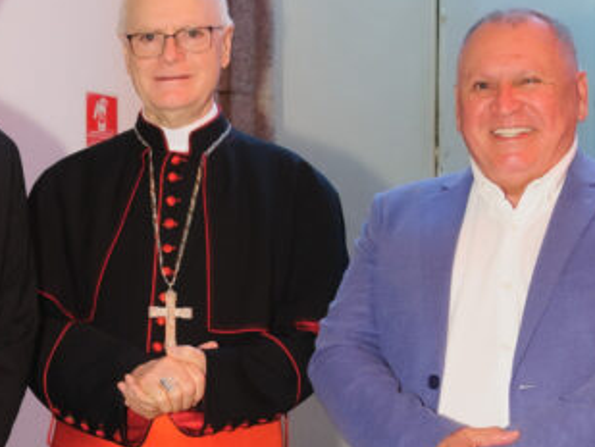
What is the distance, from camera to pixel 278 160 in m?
2.64

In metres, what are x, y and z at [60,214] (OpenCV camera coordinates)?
(-0.45, -0.02, 2.57)

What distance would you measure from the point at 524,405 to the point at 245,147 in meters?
0.84

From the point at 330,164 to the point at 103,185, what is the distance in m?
2.18

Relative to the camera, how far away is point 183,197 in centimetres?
253

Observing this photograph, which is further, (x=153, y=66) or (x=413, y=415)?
(x=153, y=66)

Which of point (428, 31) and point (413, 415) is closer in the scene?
point (413, 415)

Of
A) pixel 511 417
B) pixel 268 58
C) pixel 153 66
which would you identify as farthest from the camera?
pixel 268 58

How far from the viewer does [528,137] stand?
2.16 metres

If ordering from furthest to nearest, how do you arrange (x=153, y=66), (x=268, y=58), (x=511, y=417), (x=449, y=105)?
(x=449, y=105)
(x=268, y=58)
(x=153, y=66)
(x=511, y=417)

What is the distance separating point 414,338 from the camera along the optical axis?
7.17ft

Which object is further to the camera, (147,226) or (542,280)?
(147,226)

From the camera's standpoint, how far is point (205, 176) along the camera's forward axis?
255 cm

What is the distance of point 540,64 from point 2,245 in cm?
89

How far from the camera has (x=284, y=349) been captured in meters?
2.44

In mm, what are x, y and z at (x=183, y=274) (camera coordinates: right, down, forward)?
(-209, 94, 2488)

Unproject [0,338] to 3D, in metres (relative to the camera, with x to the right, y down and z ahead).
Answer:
(-0.48, 0.18, 2.14)

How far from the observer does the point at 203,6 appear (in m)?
2.47

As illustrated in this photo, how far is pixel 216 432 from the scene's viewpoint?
7.78ft

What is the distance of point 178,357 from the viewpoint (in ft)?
7.58

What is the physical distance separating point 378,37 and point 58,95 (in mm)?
1457

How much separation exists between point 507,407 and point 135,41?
97 centimetres

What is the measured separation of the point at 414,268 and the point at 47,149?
1.84m
